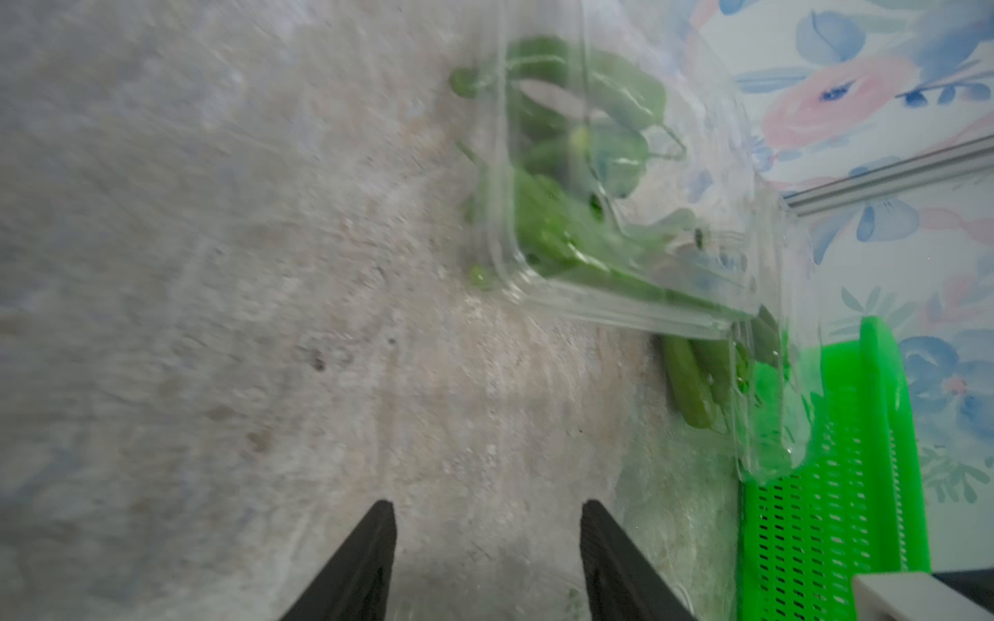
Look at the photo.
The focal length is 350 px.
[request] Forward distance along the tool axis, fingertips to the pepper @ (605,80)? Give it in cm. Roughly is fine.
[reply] Close to 12 cm.
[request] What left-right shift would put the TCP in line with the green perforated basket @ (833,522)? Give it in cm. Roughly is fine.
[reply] Best guess: 26 cm right.
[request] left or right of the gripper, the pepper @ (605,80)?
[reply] That's right.
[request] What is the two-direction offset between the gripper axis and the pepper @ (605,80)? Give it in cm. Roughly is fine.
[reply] It's 5 cm right and 11 cm up in the gripper's frame.
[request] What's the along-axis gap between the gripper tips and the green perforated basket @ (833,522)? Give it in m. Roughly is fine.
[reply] The green perforated basket @ (833,522): 0.10 m.
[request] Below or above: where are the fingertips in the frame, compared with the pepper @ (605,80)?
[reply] The fingertips appear below the pepper @ (605,80) in the frame.
